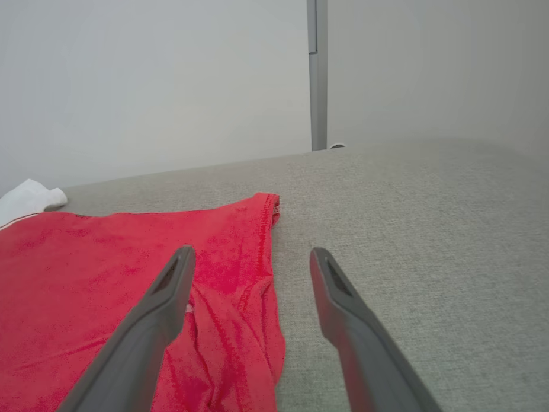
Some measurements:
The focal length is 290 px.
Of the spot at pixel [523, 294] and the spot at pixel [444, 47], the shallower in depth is the spot at pixel [523, 294].
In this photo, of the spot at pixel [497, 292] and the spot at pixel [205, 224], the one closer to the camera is the spot at pixel [497, 292].
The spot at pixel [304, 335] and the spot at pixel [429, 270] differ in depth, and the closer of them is the spot at pixel [304, 335].
